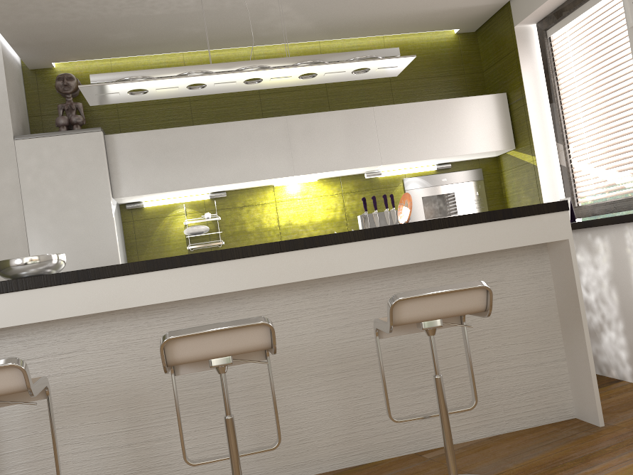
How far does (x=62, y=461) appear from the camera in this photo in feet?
9.34

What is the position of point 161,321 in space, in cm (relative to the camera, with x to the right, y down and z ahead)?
(-73, 40, 296)

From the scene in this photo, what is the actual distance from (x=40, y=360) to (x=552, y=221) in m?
2.53

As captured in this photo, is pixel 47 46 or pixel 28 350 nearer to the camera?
pixel 28 350

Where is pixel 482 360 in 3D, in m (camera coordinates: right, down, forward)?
(0.86, 0.63, 3.24)

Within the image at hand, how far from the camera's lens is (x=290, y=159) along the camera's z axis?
14.5 feet

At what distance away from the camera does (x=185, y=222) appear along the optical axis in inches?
178

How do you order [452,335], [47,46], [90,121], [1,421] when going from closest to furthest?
[1,421]
[452,335]
[47,46]
[90,121]

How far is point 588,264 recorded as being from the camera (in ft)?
13.5

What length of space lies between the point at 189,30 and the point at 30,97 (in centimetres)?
126

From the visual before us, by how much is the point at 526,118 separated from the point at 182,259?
2933 mm

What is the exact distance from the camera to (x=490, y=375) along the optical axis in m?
3.25

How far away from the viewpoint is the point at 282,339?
10.0 ft

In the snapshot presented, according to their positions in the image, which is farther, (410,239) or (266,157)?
(266,157)

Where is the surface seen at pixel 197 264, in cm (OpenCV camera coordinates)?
(-53, 12, 280)

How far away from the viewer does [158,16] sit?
12.8 ft

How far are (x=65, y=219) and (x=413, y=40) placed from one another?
116 inches

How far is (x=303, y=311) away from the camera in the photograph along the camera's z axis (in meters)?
3.09

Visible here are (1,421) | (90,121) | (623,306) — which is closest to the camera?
(1,421)

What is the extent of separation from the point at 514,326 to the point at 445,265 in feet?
1.60

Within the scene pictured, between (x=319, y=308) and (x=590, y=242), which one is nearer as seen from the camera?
(x=319, y=308)

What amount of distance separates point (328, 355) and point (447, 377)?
24.7 inches

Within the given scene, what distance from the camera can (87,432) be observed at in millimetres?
2874
